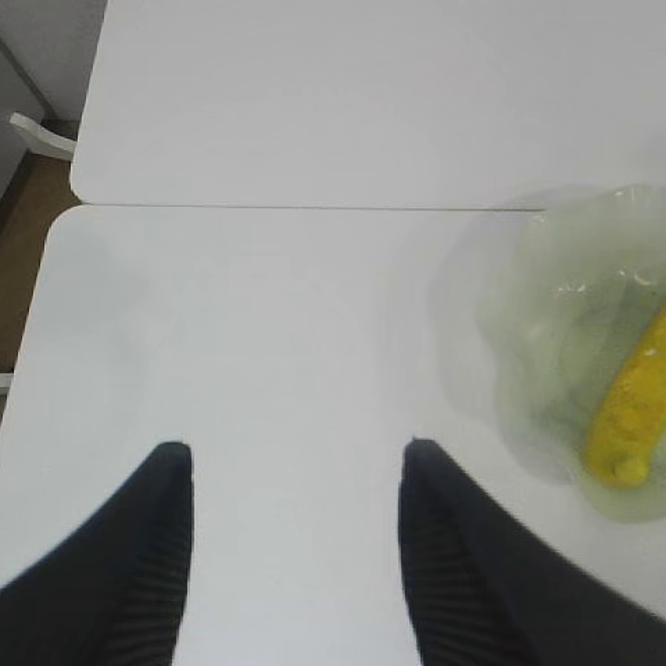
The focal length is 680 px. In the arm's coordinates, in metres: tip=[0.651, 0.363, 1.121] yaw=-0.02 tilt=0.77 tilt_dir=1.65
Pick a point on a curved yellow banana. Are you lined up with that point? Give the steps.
Curved yellow banana: at (650, 387)
Where the gripper would land, going straight down: (338, 573)
Offset right in the image ≈ 0.195 m
Offset up in the image ≈ 0.108 m
Image right, in the arm's axes = (cos(yaw), sin(yaw)) = (cos(-0.02), sin(-0.02)) = (1.000, -0.020)
Image up, in the arm's axes = (-sin(yaw), cos(yaw)) = (0.020, 1.000)
Move = offset right · image right + offset up · image up = 0.195 · (1.000, -0.020) + 0.108 · (0.020, 1.000) = (0.197, 0.104) m
Goal = tip + move = (0.651, 0.363) + (0.197, 0.104) = (0.848, 0.467) m
Distance to move = √(0.197² + 0.104²) = 0.223 m
Lined up (within 0.02 m)? 0.223 ≥ 0.02, so no
